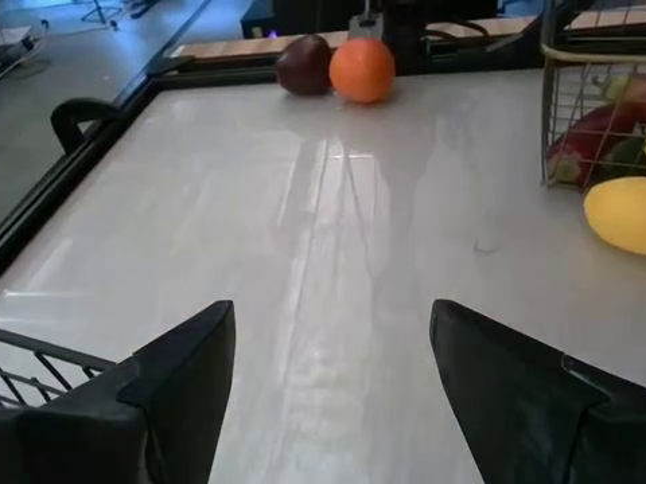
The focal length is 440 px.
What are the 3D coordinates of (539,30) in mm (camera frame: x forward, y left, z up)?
(538, -257, 253)

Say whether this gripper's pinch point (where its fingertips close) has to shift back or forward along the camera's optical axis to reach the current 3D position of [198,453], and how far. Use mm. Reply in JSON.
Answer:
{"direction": "back", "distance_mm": 33}

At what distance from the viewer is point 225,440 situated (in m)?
0.261

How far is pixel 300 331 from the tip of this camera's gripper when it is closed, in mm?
208

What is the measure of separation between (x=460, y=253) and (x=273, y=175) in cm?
20.5

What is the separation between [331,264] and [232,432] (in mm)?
149

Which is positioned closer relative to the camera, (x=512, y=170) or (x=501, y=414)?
(x=501, y=414)

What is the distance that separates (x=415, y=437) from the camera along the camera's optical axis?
25.3 centimetres

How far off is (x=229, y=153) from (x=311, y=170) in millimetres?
105

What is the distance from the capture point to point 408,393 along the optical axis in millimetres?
272

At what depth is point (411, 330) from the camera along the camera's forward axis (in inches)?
11.98

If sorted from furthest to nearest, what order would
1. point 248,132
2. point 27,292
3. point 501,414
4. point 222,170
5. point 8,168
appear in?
point 8,168 > point 248,132 > point 222,170 > point 27,292 > point 501,414

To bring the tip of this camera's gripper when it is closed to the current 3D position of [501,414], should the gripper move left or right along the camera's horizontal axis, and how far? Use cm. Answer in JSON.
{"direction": "right", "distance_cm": 2.9}

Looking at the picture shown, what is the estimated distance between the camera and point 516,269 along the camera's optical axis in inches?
13.06

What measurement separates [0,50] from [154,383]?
432.3 centimetres

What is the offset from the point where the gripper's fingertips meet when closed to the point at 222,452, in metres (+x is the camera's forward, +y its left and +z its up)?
(0.146, 0.063, -0.106)

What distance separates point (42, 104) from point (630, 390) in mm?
3356

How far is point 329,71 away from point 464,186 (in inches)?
9.62

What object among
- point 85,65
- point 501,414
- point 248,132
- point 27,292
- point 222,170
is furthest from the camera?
point 85,65

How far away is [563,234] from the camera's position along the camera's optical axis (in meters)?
0.352

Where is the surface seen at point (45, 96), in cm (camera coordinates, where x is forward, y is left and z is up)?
(278.1, 186.2, 97.9)

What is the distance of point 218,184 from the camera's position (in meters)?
0.451

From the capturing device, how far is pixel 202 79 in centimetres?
62.3

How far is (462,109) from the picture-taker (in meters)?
0.501

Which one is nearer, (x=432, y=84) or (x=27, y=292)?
(x=27, y=292)

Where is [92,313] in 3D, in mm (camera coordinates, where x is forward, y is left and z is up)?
(342, 189, -59)

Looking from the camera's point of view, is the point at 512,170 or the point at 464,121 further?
the point at 464,121
